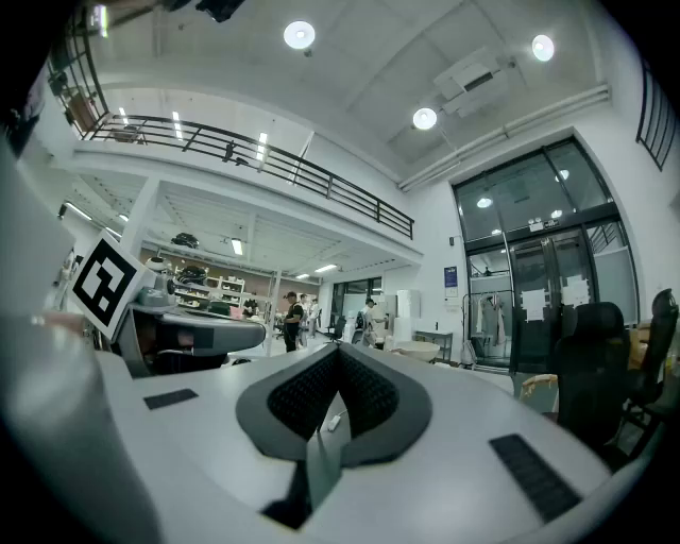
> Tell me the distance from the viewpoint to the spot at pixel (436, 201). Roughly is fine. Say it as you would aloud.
Three hundred sixty centimetres.
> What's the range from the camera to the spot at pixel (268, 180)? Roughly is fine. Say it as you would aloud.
One hundred ninety centimetres.
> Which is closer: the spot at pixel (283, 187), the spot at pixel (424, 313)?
The spot at pixel (283, 187).
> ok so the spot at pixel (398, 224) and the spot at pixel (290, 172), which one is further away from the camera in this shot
The spot at pixel (398, 224).
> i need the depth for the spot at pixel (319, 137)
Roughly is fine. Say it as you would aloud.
Three hundred four centimetres.
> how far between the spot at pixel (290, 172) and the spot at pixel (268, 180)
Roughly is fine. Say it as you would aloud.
Sixty-four centimetres.
